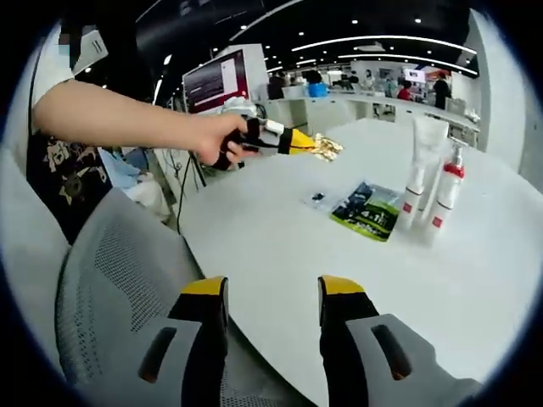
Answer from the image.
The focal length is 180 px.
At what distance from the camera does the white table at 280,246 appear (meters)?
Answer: 0.283 m
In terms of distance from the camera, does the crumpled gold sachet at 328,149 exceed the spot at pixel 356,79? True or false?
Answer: false
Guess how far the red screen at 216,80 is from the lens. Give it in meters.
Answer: 0.581 m
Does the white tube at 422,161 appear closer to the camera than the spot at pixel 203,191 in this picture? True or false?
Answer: true
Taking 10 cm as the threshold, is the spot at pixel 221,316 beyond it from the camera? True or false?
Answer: false
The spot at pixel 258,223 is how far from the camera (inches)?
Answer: 13.3 in
